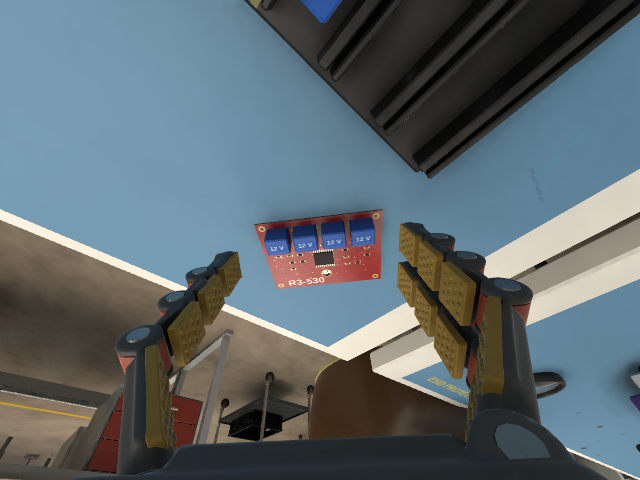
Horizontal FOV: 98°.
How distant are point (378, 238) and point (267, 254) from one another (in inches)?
3.74

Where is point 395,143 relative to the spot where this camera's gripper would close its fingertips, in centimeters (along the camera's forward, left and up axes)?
(0.3, -4.7, 7.6)

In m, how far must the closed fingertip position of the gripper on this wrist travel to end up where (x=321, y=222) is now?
0.06

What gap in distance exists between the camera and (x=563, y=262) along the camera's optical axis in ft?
0.95

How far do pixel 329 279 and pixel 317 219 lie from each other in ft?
0.24

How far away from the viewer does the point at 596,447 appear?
0.76 m

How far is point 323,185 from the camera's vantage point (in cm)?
19.8

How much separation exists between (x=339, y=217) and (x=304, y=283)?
0.08 meters

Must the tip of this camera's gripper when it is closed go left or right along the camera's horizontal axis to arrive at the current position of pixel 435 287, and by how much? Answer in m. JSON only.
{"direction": "right", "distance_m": 0.054}

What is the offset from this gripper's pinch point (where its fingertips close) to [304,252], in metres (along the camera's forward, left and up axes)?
(0.071, 0.013, 0.006)

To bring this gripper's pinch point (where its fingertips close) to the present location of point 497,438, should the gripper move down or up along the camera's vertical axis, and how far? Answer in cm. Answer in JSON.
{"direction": "down", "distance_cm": 1.6}

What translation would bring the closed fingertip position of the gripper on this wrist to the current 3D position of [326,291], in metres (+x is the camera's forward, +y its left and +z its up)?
(0.110, -0.007, -0.034)

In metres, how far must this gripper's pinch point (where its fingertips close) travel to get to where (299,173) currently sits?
0.07

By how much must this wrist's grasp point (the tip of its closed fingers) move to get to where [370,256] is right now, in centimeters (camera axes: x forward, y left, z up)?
(7.7, -4.5, 0.3)

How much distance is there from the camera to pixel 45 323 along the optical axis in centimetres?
177.5

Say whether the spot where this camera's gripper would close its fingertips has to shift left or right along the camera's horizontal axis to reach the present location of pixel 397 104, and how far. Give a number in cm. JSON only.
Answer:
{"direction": "right", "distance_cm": 4.0}

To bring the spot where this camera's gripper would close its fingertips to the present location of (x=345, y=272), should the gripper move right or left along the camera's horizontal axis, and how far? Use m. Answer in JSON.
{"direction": "right", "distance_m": 0.024}

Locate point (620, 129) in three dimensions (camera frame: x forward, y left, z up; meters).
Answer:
(0.177, -0.191, 0.070)

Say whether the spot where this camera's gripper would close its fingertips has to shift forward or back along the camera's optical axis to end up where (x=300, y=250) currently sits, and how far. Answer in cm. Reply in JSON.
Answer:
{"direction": "forward", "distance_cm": 4.8}

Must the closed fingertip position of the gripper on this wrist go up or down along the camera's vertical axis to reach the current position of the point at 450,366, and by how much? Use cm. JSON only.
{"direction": "down", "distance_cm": 3.5}
